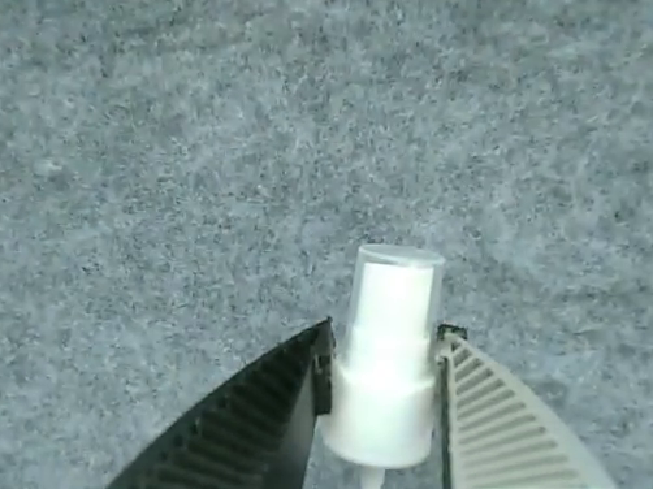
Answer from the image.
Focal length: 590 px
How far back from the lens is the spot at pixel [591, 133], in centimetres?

13.8 centimetres

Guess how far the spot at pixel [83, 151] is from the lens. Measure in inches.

7.0 inches

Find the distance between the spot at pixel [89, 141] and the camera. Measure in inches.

7.0 inches

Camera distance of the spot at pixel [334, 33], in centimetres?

15.2 centimetres

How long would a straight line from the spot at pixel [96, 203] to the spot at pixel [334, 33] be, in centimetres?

8.7 centimetres

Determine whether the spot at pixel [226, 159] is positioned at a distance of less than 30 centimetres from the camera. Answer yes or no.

yes

